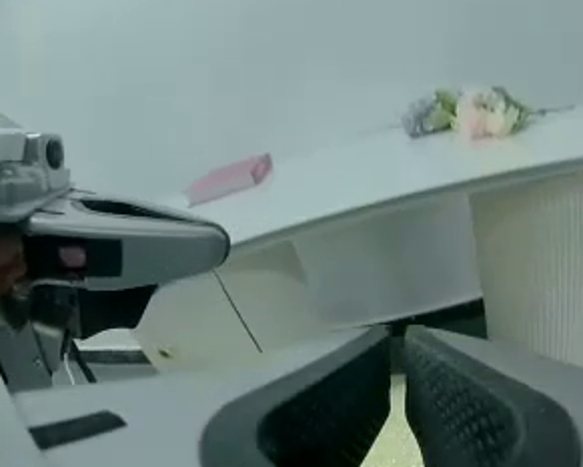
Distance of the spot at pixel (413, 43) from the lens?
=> Roughly 62.8 centimetres.
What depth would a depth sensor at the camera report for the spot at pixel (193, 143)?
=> Roughly 90.5 centimetres.
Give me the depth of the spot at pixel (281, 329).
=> Roughly 63.3 centimetres.
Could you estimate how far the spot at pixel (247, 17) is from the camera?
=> Roughly 71.1 centimetres.
